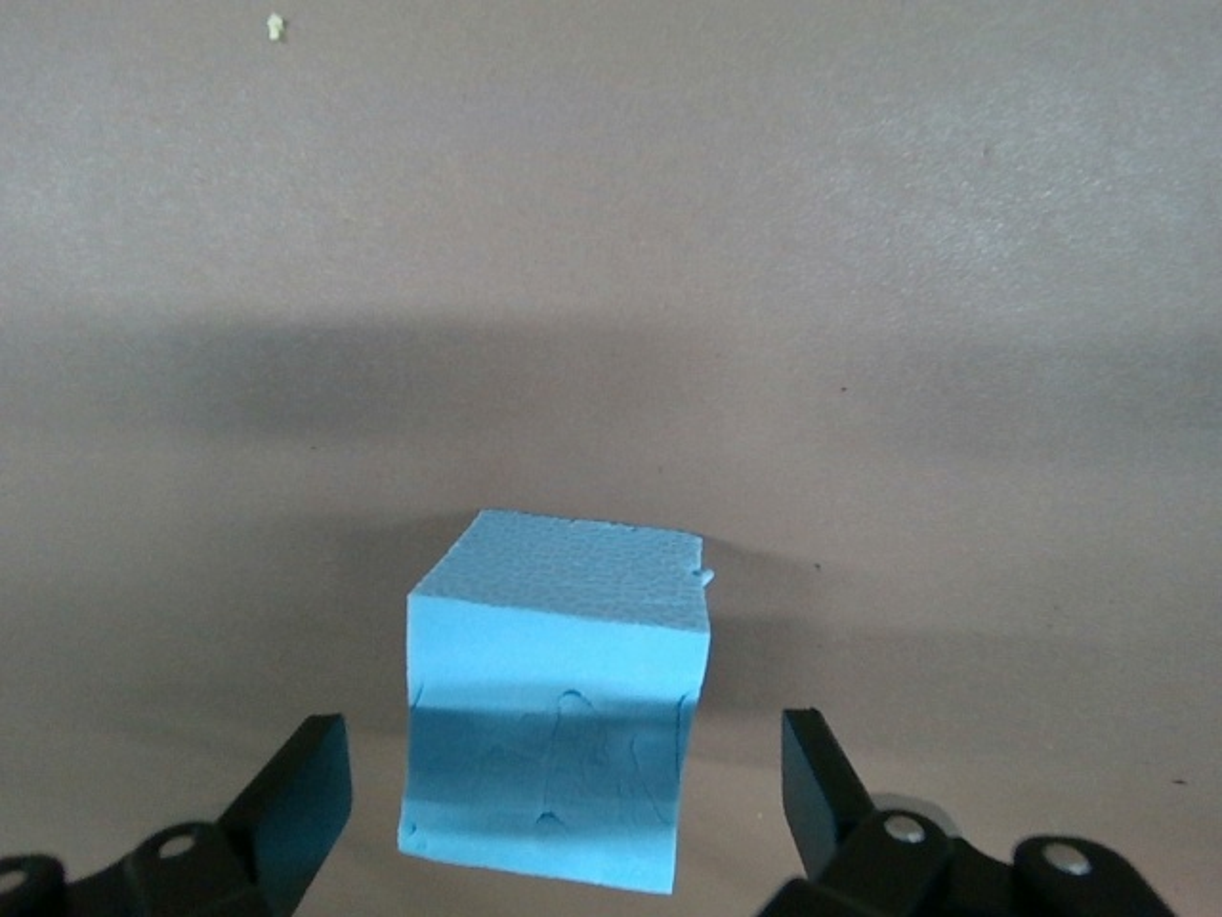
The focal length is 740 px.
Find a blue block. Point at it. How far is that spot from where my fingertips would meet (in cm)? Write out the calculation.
Where the fingertips would meet: at (567, 730), depth ≈ 16.4 cm
Blue block: at (558, 631), depth ≈ 13.3 cm
Ahead = object depth − fingertip depth = 13.3 − 16.4 = -3.1 cm
Right of the fingertips ≈ 0.0 cm
Down from the fingertips ≈ -2.9 cm
Total distance = √(ahead² + right² + down²) = √((-3.1)² + 0.0² + (-2.9)²) = 4.2 cm
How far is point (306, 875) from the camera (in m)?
0.129
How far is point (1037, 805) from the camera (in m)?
0.202
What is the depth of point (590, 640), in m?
0.133
